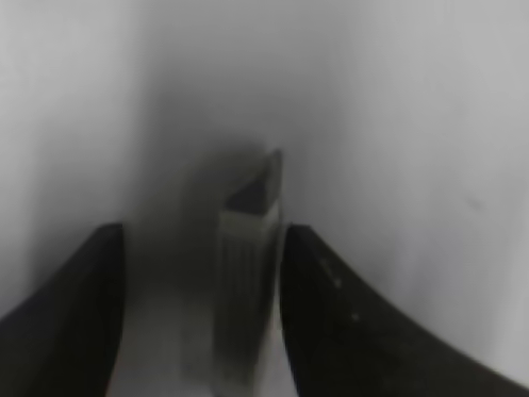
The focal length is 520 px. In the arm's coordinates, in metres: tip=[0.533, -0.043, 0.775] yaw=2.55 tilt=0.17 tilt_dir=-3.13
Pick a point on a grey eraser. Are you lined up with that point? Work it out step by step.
Grey eraser: pixel (249, 270)
Where the gripper would land: (200, 261)
Offset right in the picture ≈ 0.008 m
Offset up in the picture ≈ 0.006 m
Picture right, in the arm's axes = (cos(yaw), sin(yaw)) = (cos(2.55), sin(2.55)) = (-0.830, 0.558)
Picture up, in the arm's axes = (-sin(yaw), cos(yaw)) = (-0.558, -0.830)
Move = offset right × picture right + offset up × picture up = 0.008 × (-0.830, 0.558) + 0.006 × (-0.558, -0.830) = (-0.010, -0.001) m
Goal = tip + move = (0.533, -0.043) + (-0.010, -0.001) = (0.523, -0.044) m
Length of the move = √((-0.010)² + (-0.001)²) = 0.010 m
Lined up (within 0.02 m)? 0.010 < 0.02, so yes
